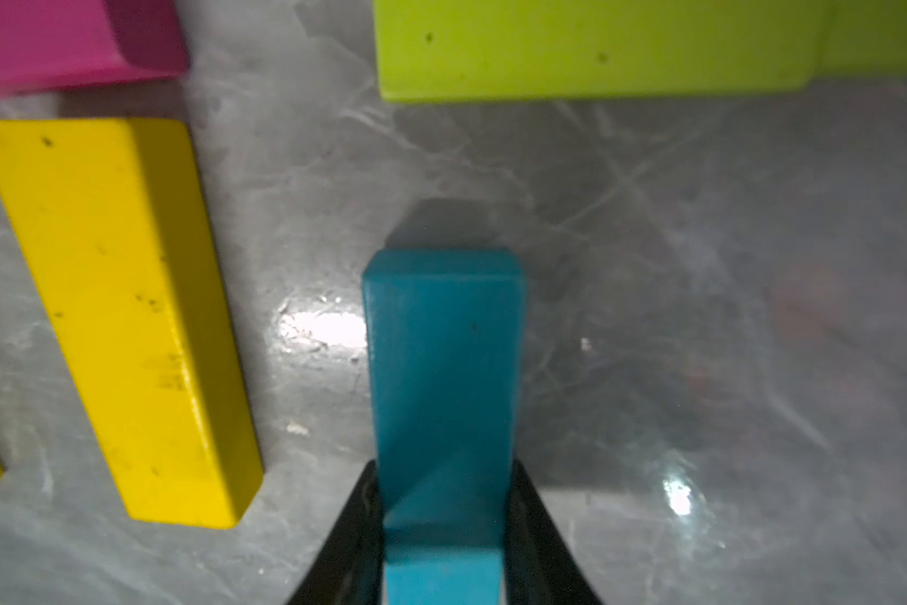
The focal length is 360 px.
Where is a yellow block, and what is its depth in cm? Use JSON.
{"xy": [99, 190], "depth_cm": 6.6}
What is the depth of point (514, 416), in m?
0.07
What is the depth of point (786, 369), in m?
0.08
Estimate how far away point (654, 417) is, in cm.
8.5
